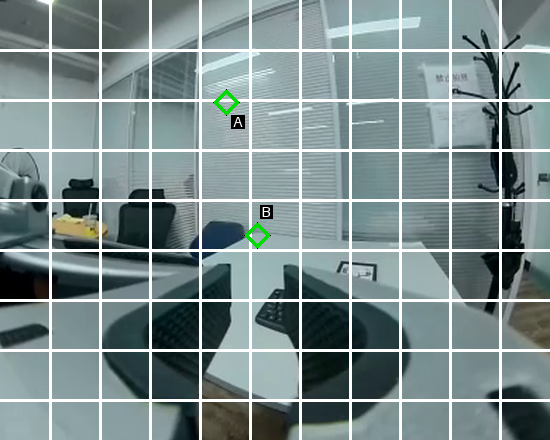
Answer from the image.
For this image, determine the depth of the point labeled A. 1.38 m.
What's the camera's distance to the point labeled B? 1.38 m.
